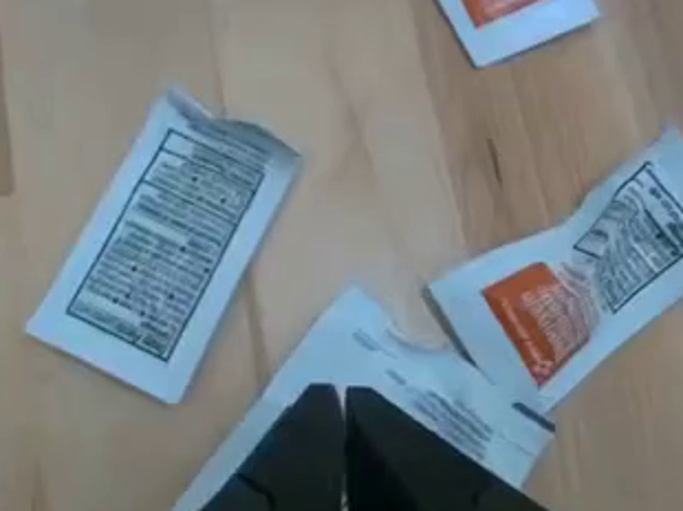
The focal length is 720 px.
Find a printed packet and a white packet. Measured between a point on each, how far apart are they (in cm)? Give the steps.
Printed packet: pixel (168, 243), depth ≈ 14.0 cm
White packet: pixel (415, 388), depth ≈ 13.7 cm
Gap across the image ≈ 5.5 cm
Depth gap = 14.0 - 13.7 = 0.3 cm
Distance = √(gap across the image² + depth gap²) = √(5.5² + 0.3²) = 5.5 cm
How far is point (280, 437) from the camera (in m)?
0.085
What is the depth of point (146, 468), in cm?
13.1
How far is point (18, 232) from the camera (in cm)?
13.9
